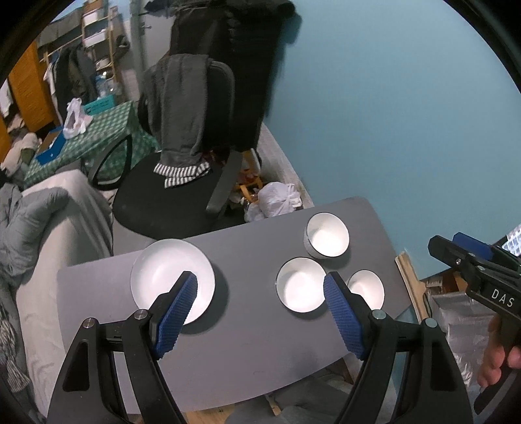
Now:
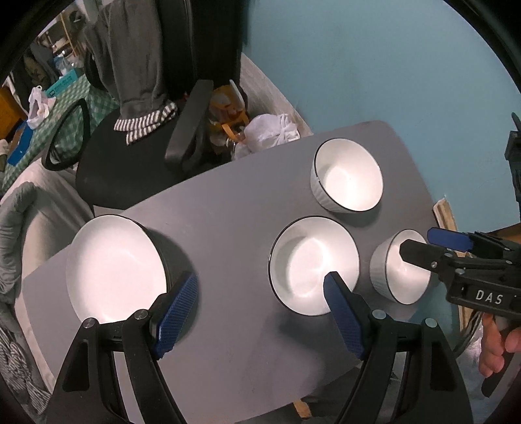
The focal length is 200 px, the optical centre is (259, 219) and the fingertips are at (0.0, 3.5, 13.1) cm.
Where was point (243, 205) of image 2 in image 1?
[261, 250]
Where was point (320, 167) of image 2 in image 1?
[310, 229]
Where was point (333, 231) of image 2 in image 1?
[315, 269]
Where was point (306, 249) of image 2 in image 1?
[297, 279]
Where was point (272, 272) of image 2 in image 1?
[278, 289]
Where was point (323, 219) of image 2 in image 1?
[309, 260]
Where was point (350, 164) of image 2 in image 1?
[330, 229]
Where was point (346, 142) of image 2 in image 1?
[330, 215]
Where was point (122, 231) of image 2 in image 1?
[184, 254]
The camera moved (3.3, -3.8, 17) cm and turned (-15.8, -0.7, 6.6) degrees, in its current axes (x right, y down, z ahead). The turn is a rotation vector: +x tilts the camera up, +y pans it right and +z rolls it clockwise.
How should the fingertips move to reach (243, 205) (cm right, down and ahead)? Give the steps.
In image 1: (261, 250)
Lens distortion: small
Corrected for the turn = (261, 250) rotated by (15.8, 0.7, -6.6) degrees = (264, 194)
Parallax in x = 264 - 243 = 21 px
Pixels from centre = 264 - 259 = 5 px
Depth = (focal length * move right - pixels from centre * move ahead) / parallax = (200 * 3.3 - 5 * 17) / 21 = (660 - 85) / 21 = 575 / 21 = 27.4 cm
Right of the camera = (x - centre x) * depth / focal length = (243 - 259) * 27.4 / 200 = -2.2 cm
Down from the camera = (y - centre y) * depth / focal length = (205 - 219) * 27.4 / 200 = -1.9 cm
From the fingertips = (right, down, depth) - fingertips = (-2.2, -1.9, 27.4) - (0.0, 3.5, 13.1) = (-2.2, -5.4, 14.3) cm
Is that point where the fingertips would close? no
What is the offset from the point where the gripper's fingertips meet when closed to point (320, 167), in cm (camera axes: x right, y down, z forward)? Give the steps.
In image 1: (310, 229)
Lens distortion: small
Corrected for the turn = (310, 229) rotated by (15.8, 0.7, -6.6) degrees = (312, 167)
Parallax in x = 312 - 320 = -8 px, too small to triangulate
Depth ~ 27.5 cm
Right of the camera ~ 8.9 cm
Down from the camera ~ -7.6 cm
From the fingertips = (right, down, depth) - fingertips = (8.9, -7.6, 27.5) - (0.0, 3.5, 13.1) = (8.9, -11.1, 14.4) cm
Is that point where the fingertips would close? no
